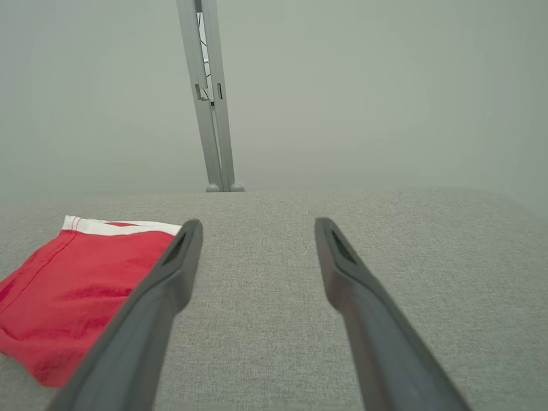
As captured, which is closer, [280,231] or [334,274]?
[334,274]

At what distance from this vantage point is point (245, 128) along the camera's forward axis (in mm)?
693

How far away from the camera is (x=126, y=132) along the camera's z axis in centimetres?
70.0

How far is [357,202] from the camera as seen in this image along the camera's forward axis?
1.393 feet

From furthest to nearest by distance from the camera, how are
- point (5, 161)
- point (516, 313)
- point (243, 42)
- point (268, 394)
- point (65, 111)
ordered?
point (5, 161) → point (65, 111) → point (243, 42) → point (516, 313) → point (268, 394)

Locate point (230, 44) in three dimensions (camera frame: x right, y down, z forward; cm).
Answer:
(-9.2, -34.9, 60.0)

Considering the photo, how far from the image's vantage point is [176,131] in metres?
0.70

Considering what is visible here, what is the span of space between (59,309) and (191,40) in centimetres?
59.4

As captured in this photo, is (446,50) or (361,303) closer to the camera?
(361,303)

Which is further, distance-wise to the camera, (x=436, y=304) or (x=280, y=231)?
(x=280, y=231)

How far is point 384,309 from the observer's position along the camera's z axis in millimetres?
73

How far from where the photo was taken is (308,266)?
305 millimetres

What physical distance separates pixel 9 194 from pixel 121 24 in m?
0.66

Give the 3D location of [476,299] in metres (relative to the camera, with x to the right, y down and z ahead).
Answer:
(0.184, 0.086, 0.270)

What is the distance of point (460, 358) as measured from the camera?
22.3 cm

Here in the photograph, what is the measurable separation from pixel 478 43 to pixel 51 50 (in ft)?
3.07

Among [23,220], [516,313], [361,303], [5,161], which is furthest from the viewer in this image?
[5,161]

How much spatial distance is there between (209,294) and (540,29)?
0.80 m

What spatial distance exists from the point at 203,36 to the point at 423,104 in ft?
1.67

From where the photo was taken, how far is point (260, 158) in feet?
2.40

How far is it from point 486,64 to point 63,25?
92.1 centimetres

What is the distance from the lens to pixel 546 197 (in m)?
0.77

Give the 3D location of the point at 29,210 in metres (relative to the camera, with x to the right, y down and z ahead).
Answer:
(-0.412, 0.008, 0.435)
